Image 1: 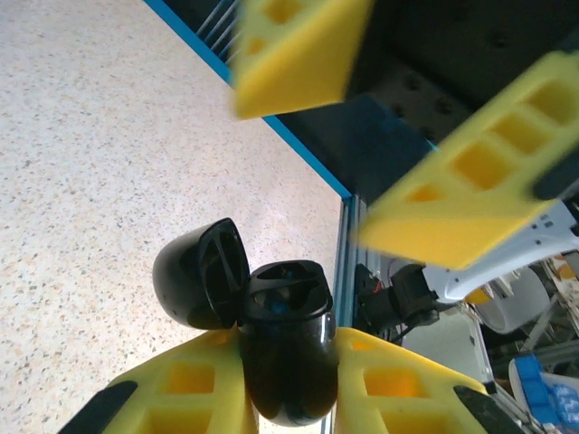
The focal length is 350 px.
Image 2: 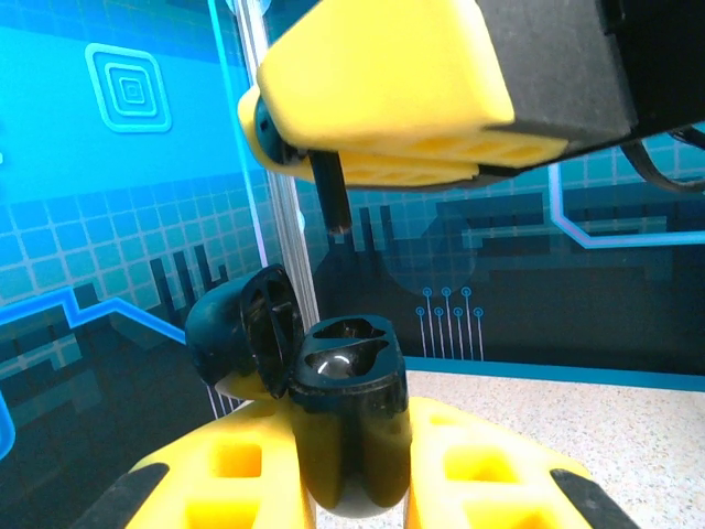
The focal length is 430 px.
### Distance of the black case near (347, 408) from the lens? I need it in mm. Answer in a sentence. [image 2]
It's about 63 millimetres away.

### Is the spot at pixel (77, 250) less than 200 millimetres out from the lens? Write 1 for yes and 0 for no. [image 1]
0

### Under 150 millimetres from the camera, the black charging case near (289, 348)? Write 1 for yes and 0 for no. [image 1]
1

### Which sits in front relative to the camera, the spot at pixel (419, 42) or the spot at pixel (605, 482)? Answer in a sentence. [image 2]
It looks like the spot at pixel (419, 42) is nearer.

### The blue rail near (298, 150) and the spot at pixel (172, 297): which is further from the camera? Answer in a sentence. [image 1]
The blue rail near (298, 150) sits farther back.

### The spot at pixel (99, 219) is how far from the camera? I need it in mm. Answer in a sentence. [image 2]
Its depth is about 557 millimetres.

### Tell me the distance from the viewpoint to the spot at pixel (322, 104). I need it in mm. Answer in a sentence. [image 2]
Its depth is about 70 millimetres.

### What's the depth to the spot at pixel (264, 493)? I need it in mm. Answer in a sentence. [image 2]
The depth is 55 millimetres.

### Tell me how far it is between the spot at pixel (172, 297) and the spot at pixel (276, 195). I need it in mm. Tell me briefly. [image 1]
~518 millimetres

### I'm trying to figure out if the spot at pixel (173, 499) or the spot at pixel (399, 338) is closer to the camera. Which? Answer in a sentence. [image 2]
The closer one is the spot at pixel (173, 499).

